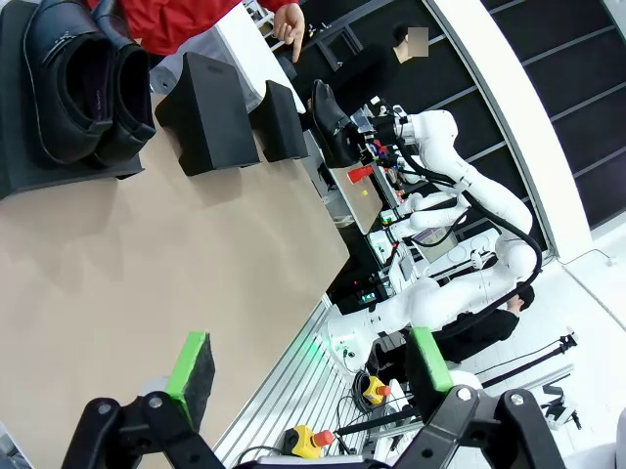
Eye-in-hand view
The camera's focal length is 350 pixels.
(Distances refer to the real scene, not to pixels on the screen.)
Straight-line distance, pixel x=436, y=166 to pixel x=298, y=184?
Approx. 0.448 m.
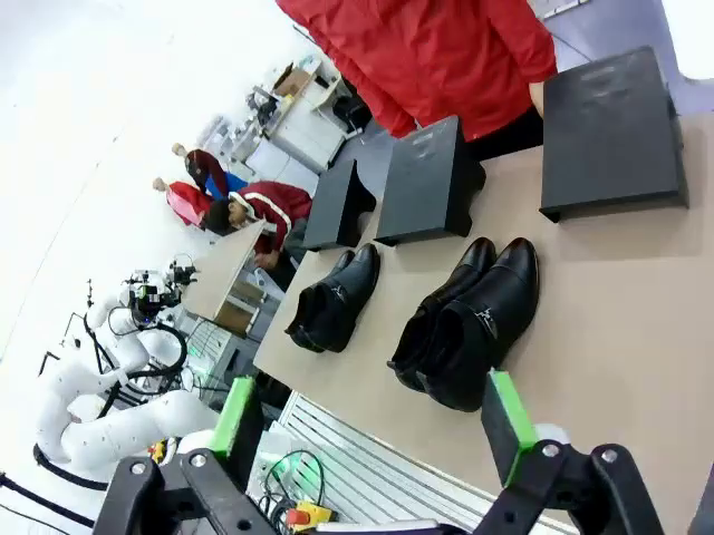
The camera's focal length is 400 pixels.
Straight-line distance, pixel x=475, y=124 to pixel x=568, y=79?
Approx. 0.392 m.
